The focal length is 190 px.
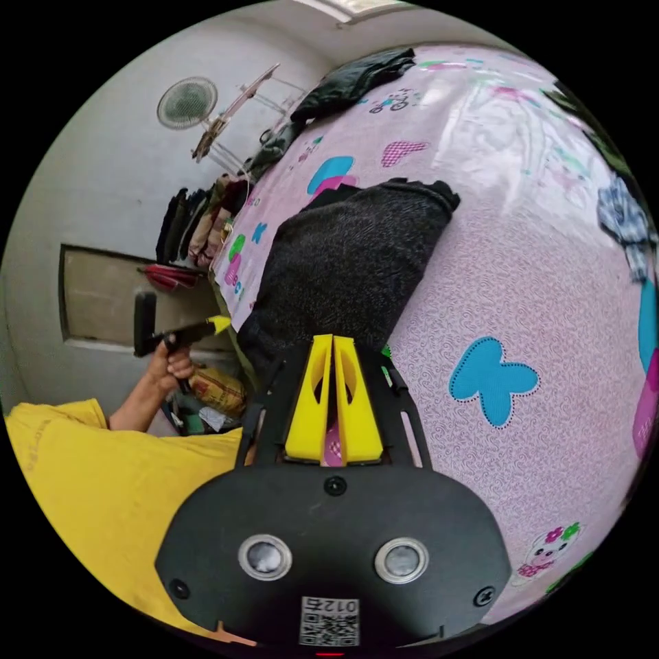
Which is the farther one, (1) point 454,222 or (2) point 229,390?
(2) point 229,390

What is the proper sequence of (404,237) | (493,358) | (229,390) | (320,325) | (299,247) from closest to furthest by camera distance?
(493,358) < (404,237) < (320,325) < (299,247) < (229,390)

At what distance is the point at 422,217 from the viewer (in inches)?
5.92

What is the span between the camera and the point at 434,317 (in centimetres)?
17.4

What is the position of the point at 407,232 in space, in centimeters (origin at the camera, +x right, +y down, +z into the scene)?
(7.5, -9.8, 15.8)

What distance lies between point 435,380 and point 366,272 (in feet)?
0.405

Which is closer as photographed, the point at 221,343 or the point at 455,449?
the point at 455,449

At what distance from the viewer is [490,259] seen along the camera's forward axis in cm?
13.8

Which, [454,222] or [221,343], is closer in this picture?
[454,222]

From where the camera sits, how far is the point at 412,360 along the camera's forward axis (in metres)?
0.183

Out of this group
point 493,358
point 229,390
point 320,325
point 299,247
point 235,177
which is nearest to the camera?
point 493,358

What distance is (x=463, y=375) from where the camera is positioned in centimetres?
14.9

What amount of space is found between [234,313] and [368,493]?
1.779 ft

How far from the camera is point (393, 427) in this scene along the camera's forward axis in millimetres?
66

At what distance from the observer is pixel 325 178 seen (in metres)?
0.325

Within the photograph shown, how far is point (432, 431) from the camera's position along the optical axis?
6.22 inches

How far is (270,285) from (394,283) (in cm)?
19.3

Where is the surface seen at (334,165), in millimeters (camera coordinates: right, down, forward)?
(14, -361, 315)

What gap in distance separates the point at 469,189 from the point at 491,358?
18.8 cm

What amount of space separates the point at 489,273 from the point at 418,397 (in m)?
0.139

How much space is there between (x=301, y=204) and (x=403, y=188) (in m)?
0.283

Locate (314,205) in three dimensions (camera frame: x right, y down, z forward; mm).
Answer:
(-23, -225, 288)

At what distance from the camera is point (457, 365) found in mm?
153
